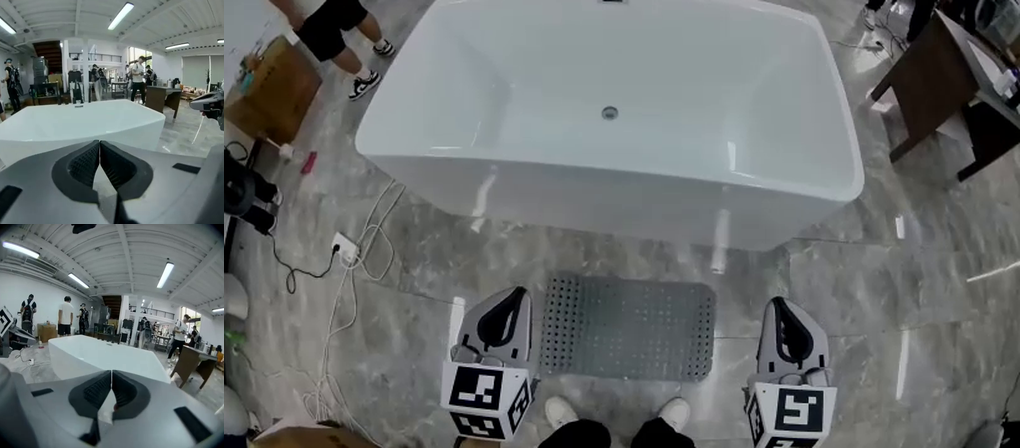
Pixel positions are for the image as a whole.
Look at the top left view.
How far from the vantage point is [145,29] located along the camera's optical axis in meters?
2.075

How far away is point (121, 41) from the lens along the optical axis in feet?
9.362

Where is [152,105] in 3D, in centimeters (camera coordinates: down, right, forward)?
(-12.0, 85.2, 166.3)

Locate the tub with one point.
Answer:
[76, 128]

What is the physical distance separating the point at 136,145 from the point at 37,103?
3606 millimetres

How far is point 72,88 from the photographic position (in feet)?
8.043

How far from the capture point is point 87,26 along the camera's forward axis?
178.5 centimetres

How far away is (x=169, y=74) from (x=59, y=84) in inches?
235.63

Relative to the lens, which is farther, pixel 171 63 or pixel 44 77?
pixel 171 63

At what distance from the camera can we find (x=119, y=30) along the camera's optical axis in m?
2.239

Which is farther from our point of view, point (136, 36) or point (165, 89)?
point (136, 36)

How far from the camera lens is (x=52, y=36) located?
168.6 centimetres

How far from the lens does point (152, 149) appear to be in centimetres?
78.6

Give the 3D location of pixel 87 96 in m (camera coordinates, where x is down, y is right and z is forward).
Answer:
(-0.605, -0.976, 3.141)

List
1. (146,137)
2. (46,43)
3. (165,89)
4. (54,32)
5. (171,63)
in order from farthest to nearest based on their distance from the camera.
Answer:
(171,63) → (46,43) → (54,32) → (165,89) → (146,137)

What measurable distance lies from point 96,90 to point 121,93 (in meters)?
1.477

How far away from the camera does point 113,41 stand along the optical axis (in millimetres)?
2760

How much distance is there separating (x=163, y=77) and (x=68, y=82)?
5.552 metres
